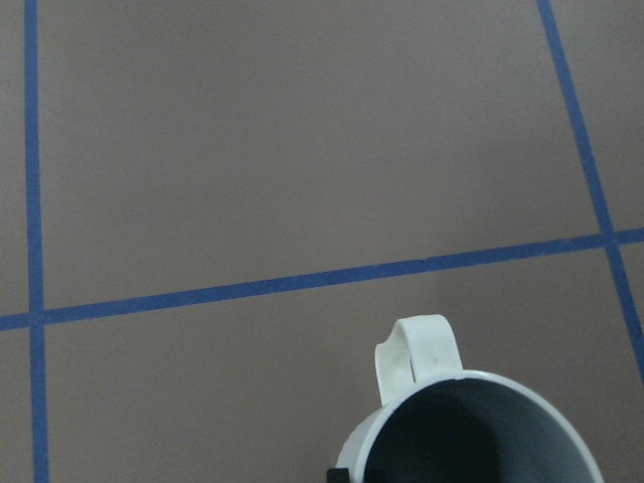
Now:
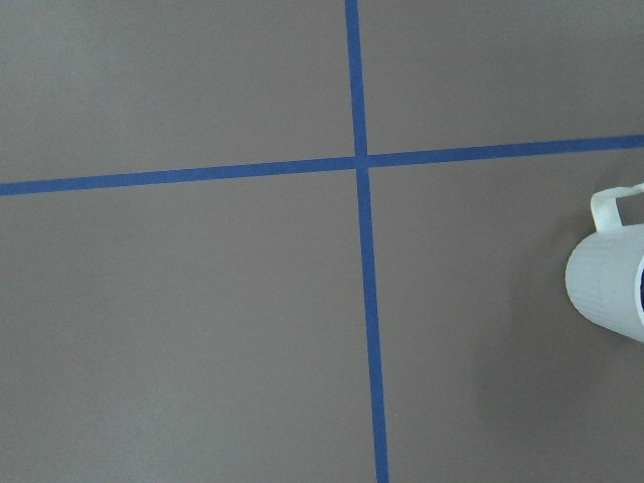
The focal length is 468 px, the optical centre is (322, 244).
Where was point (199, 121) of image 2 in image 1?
out of view
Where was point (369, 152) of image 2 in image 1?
[47, 306]
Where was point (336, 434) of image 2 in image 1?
out of view
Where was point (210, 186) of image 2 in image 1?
out of view
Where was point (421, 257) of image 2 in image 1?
[104, 431]
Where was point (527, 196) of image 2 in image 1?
[229, 347]
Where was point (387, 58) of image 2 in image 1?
[71, 202]
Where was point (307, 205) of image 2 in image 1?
out of view
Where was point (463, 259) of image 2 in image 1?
[155, 430]
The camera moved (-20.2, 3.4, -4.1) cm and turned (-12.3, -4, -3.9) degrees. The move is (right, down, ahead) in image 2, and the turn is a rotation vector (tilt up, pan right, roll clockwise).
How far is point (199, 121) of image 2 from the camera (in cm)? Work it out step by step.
In image 1: out of view, so can't triangulate
Depth ≈ 37.7 cm
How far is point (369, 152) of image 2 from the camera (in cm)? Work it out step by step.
In image 1: (47, 306)
Lens distortion: small
With the camera's turn undone = (47, 306) rotated by (12.3, 4, 3.9) degrees = (90, 188)
Shift in x = 90 − 369 = -279 px
Pixels from centre = 90 − 322 = -232 px
Depth = (focal length × move right − pixels from centre × move ahead) / shift = (468 × (-20.2) − (-232) × (-4.1)) / (-279) = (-9453.6 − 951.2) / (-279) = -10404.8 / (-279) = 37.3 cm
